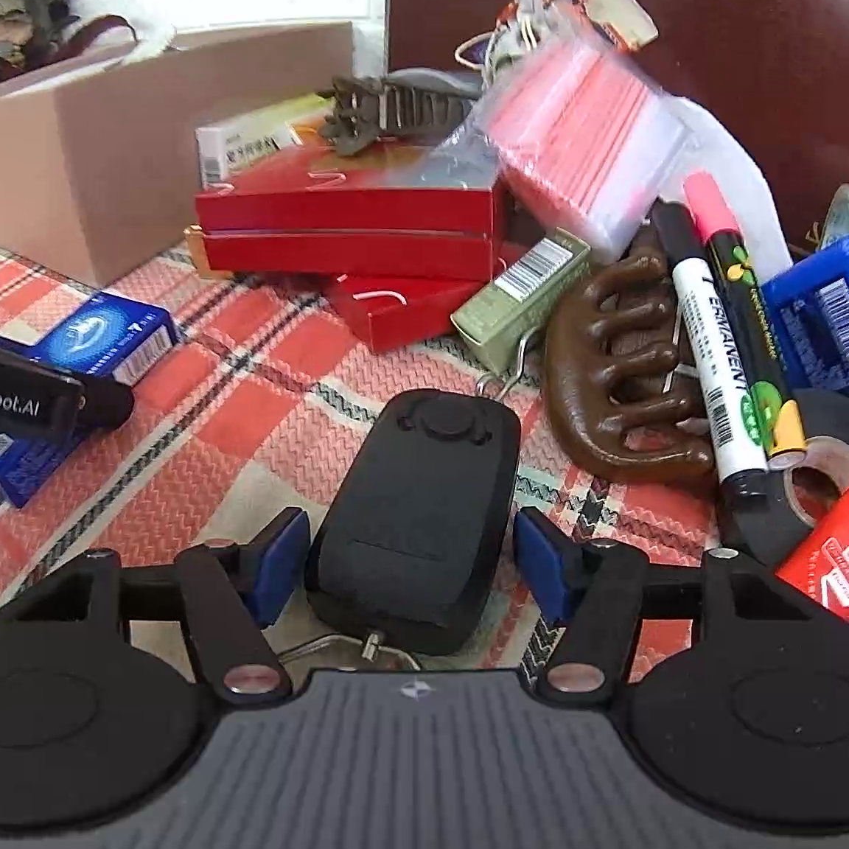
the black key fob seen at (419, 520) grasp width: 4.3 cm
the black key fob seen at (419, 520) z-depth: 12.8 cm
